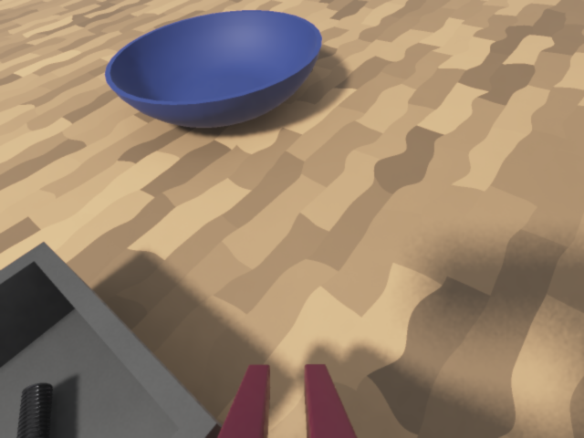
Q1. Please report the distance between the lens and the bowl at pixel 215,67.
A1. Roughly 10.1 in.

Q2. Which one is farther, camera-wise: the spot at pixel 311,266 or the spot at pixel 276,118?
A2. The spot at pixel 276,118.

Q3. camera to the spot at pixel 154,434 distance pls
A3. Roughly 4.0 in.

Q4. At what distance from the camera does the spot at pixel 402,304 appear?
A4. Roughly 4.9 in.

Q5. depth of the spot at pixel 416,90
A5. Roughly 8.7 in.

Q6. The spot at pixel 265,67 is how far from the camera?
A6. Roughly 9.8 in.

